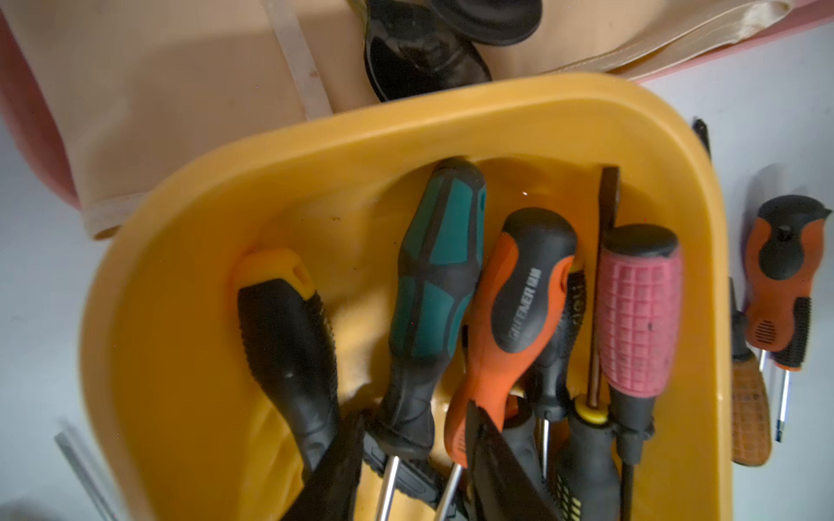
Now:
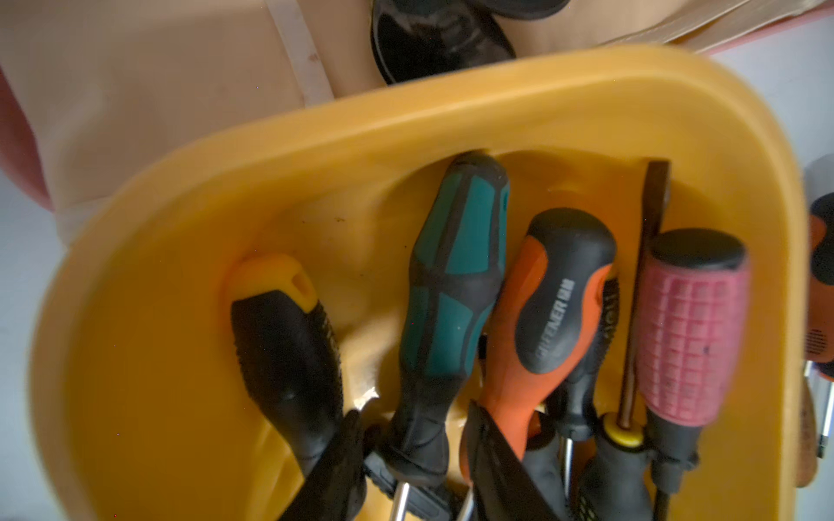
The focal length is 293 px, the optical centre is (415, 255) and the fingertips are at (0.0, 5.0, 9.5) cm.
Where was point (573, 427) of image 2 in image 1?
[548, 409]
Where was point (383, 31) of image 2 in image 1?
[375, 52]
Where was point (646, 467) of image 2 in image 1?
[612, 442]
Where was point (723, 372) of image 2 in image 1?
[665, 346]
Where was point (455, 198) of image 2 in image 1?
[438, 198]
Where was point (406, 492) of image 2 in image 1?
[395, 468]
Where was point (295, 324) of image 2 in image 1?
[295, 309]
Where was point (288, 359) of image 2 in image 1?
[288, 341]
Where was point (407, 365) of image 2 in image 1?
[396, 348]
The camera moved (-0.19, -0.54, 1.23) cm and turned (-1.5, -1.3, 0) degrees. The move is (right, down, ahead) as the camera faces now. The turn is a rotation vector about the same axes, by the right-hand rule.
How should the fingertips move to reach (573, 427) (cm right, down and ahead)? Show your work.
In image 1: (548, 409)
Lens distortion: small
Corrected for the turn = (548, 409) rotated by (1.5, 1.3, 0) degrees = (554, 401)
Shift in y = 401 − 427 = -26 px
Pixels from centre = 401 − 255 = 146 px
Depth = (focal length × move down − pixels from centre × move ahead) ÷ shift = (293 × (-0.54) − 146 × 1.23) ÷ (-26) = (-158.22 − 179.58) ÷ (-26) = -337.8 ÷ (-26) = 13.0 cm
Right of the camera ≈ 7.1 cm
Down from the camera ≈ 7.2 cm
Offset = (right, down, depth) − fingertips = (7.1, 7.2, 13.0) − (0.0, 5.0, 9.5) = (7.1, 2.2, 3.5) cm
Between the fingers? no
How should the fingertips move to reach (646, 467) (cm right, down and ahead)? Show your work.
In image 1: (612, 442)
Lens distortion: small
Corrected for the turn = (612, 442) rotated by (1.5, 1.3, 0) degrees = (618, 434)
Shift in y = 434 − 467 = -33 px
Pixels from centre = 434 − 255 = 179 px
Depth = (focal length × move down − pixels from centre × move ahead) ÷ shift = (293 × (-0.54) − 179 × 1.23) ÷ (-33) = (-158.22 − 220.17) ÷ (-33) = -378.39 ÷ (-33) = 11.5 cm
Right of the camera ≈ 9.1 cm
Down from the camera ≈ 7.8 cm
Offset = (right, down, depth) − fingertips = (9.1, 7.8, 11.5) − (0.0, 5.0, 9.5) = (9.1, 2.8, 2.0) cm
Between the fingers? no
